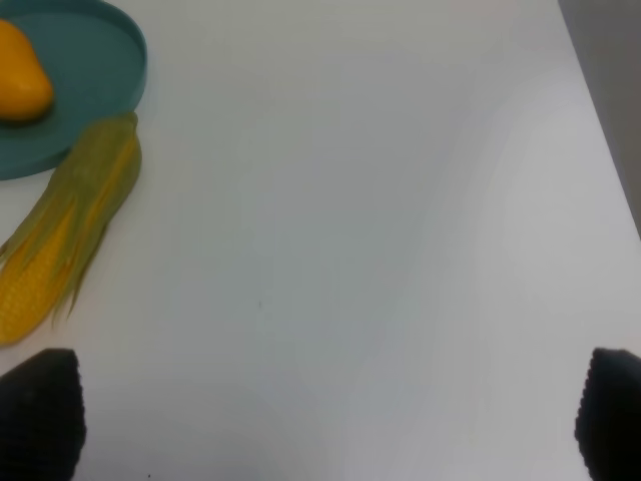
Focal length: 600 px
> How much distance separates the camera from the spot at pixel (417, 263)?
43.8 centimeters.
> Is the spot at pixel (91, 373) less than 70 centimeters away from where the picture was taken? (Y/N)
Y.
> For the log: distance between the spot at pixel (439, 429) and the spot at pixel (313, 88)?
32.1 centimeters.
